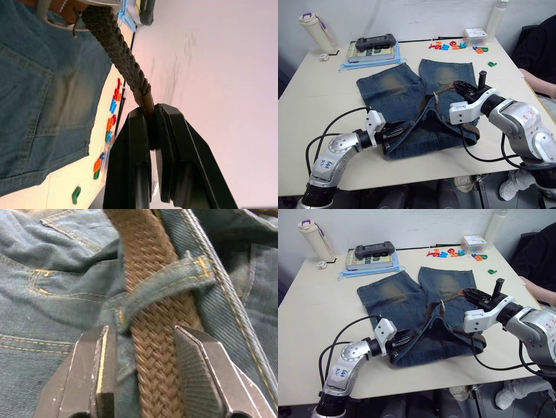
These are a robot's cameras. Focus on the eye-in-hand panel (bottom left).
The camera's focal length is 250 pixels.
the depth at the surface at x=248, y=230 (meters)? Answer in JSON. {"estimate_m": 0.192}
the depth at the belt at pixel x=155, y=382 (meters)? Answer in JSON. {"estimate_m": 0.101}
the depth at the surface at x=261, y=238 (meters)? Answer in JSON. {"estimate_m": 0.194}
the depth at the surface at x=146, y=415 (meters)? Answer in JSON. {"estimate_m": 0.095}
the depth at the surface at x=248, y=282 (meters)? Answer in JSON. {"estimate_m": 0.159}
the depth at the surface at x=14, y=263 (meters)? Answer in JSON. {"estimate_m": 0.223}
